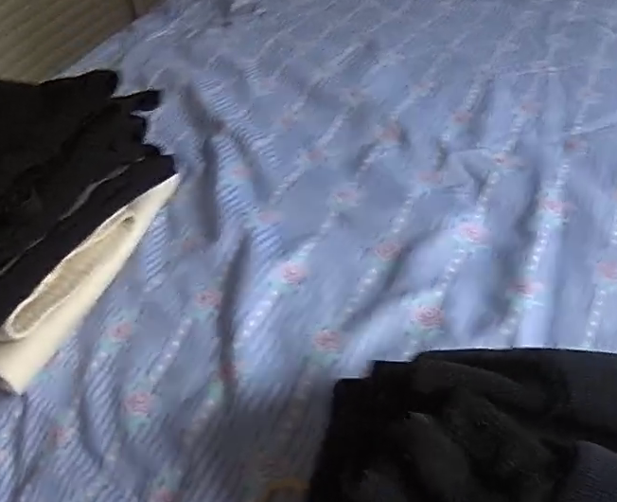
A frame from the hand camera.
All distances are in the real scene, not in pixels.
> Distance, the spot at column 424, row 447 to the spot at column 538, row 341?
163 millimeters
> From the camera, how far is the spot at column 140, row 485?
322 millimeters
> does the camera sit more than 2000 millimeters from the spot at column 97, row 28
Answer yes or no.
No
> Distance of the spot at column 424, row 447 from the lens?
209 millimeters
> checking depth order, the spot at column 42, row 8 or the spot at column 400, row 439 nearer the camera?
The spot at column 400, row 439
